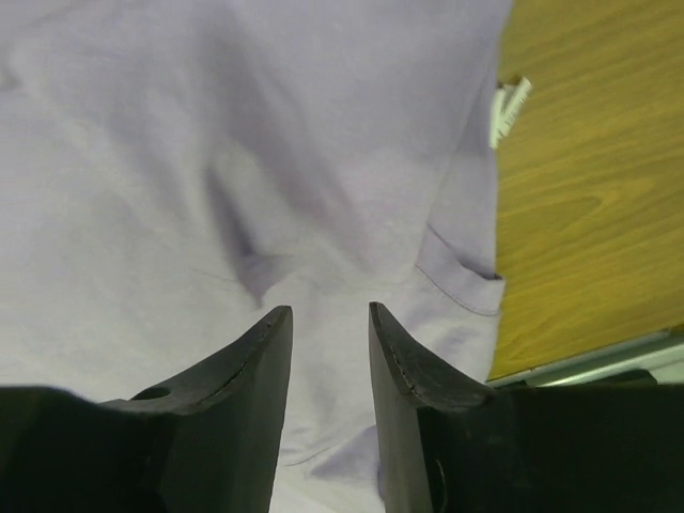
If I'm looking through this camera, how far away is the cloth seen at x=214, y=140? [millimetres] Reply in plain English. The range from the camera to the cloth seen at x=214, y=140 is 197 mm.
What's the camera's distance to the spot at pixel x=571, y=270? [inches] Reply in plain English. The spot at pixel x=571, y=270 has a depth from the camera of 10.1 in.
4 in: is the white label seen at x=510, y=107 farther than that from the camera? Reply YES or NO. YES.
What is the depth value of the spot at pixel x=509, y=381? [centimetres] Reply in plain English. The range from the camera to the spot at pixel x=509, y=381 is 30.1 cm.
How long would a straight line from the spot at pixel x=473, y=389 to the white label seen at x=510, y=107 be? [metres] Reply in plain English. A straight line from the spot at pixel x=473, y=389 to the white label seen at x=510, y=107 would be 0.168 m long.
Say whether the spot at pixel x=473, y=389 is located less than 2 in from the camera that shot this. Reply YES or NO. NO.
